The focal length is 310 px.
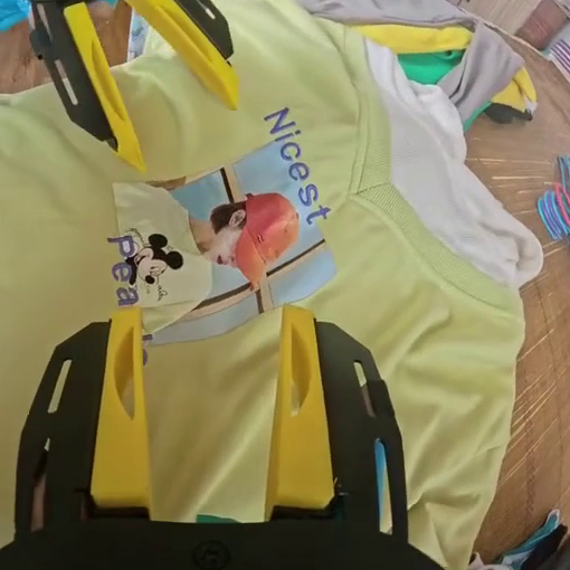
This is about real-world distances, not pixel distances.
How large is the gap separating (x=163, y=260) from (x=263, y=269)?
0.273ft

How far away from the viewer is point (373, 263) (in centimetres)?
26.5

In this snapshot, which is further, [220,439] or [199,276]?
[199,276]

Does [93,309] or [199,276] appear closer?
[93,309]

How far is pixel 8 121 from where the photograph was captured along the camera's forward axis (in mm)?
169

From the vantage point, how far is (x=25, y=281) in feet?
0.593

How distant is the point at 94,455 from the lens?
54 millimetres

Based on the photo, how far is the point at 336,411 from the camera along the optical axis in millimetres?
78

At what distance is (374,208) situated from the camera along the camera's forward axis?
0.267 m

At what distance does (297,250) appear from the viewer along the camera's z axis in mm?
261

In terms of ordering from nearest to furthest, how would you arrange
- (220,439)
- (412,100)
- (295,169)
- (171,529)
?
(171,529) → (220,439) → (295,169) → (412,100)

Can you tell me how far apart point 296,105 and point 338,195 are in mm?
93

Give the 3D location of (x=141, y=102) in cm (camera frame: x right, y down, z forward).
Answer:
(-12.5, -17.6, 24.6)

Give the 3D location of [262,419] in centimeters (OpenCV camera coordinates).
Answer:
(-1.3, 9.3, 20.4)

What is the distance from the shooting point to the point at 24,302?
0.583ft

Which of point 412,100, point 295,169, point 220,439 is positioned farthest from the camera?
point 412,100

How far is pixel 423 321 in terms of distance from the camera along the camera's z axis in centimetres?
26.9

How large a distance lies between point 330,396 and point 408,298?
21.2 centimetres

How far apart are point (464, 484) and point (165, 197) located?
1.260 feet

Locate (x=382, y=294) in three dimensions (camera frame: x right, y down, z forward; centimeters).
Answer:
(8.3, 0.7, 26.3)

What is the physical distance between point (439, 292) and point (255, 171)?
20.1 centimetres

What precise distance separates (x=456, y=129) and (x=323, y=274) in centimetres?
25.5
